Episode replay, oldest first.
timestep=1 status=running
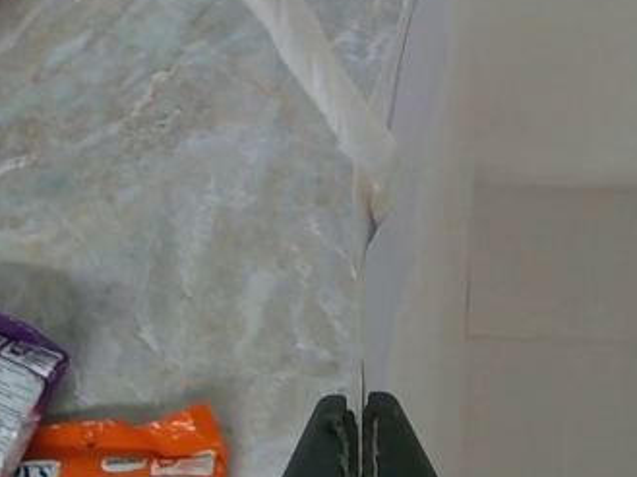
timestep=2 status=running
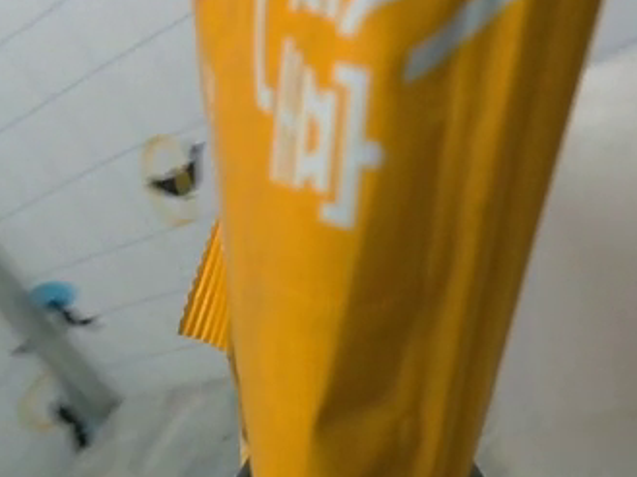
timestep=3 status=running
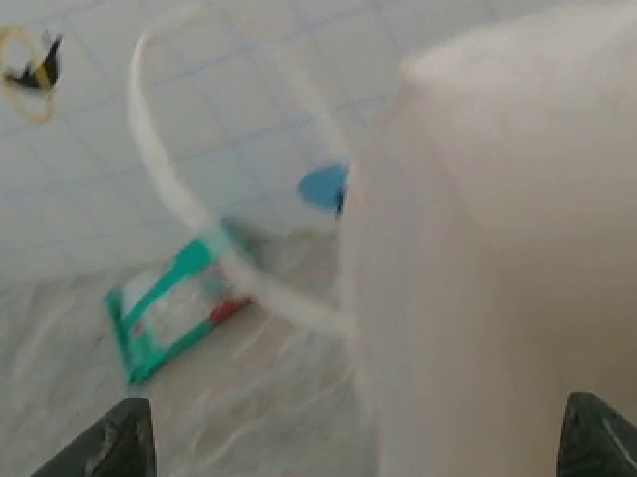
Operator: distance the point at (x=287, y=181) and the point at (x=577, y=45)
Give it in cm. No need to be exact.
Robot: ~45 cm
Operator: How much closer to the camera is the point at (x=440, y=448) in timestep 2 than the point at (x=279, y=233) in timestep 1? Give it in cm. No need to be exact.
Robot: 32 cm
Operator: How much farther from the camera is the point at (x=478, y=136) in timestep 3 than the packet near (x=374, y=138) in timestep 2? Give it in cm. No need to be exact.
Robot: 28 cm
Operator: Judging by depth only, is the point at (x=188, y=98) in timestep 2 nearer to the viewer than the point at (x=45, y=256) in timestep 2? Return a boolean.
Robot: true
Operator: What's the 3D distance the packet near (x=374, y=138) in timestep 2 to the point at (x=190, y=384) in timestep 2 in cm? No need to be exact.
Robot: ~92 cm
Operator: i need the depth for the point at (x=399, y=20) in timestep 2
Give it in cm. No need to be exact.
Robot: ~5 cm
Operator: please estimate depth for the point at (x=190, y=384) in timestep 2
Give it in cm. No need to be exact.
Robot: ~95 cm
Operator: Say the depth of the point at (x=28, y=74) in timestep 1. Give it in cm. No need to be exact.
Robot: ~46 cm
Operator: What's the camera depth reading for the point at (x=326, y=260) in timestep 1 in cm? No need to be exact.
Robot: ~38 cm
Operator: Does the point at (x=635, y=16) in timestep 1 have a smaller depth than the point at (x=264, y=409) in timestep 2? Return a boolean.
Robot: false
